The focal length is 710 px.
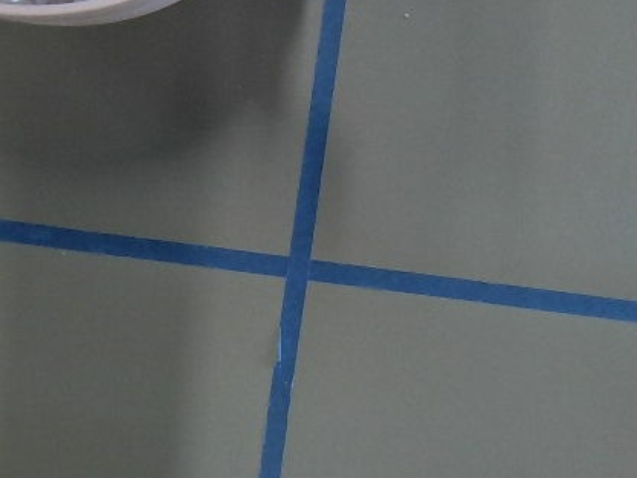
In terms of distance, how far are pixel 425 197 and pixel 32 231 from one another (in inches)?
7.24

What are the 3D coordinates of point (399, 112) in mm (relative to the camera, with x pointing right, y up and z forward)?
(38, 60, 333)

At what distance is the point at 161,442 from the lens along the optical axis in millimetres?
329

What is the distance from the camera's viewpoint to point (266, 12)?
12.94 inches

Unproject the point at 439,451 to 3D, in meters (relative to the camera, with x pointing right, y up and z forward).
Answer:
(0.056, -0.100, 0.336)

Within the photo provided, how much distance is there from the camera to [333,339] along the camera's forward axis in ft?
1.092

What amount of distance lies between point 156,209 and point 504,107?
0.171 metres

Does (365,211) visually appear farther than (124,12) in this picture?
Yes

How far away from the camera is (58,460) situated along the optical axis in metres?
0.327

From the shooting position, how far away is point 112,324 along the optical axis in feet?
1.073

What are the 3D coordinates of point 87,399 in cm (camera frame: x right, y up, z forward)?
(-10.7, -7.5, 32.7)

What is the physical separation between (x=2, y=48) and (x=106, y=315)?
13.4cm

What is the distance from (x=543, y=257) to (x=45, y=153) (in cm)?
23.9

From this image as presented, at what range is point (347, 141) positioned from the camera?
13.06 inches

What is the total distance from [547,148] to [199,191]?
16.6cm

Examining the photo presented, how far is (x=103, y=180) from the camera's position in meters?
0.326

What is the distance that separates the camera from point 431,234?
0.335m

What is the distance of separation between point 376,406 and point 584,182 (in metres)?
0.145

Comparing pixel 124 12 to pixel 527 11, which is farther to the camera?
pixel 527 11

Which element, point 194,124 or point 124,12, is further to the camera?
point 194,124

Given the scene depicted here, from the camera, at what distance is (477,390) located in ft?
1.105
